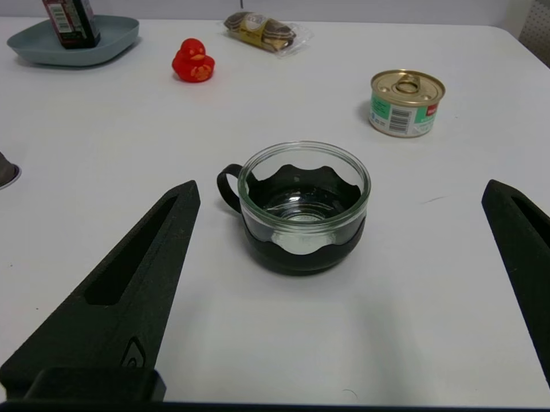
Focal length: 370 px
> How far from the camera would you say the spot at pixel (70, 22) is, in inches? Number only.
19
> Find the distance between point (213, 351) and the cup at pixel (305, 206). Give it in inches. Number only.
4
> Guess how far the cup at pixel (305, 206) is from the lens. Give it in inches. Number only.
10
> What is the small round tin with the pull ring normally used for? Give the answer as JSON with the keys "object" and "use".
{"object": "small tin can with a pull ring", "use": "storing and preserving food"}
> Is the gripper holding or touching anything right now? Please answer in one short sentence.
No, the gripper's jaws are open and aren't holding anything.
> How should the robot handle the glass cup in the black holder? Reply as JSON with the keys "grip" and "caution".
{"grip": "Hold it gently and steadily by the black holder or its handle", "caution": "Glass can break, so avoid squeezing hard or dropping it"}
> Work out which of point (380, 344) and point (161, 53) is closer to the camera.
point (380, 344)
